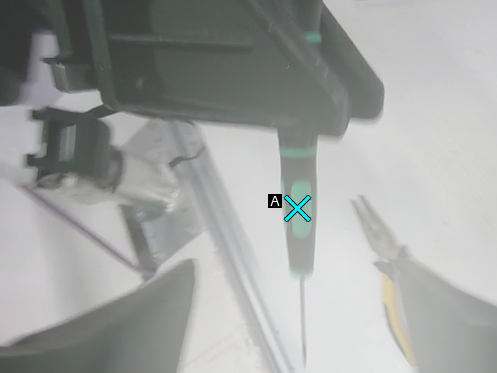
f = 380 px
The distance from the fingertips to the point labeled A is 32 millimeters.
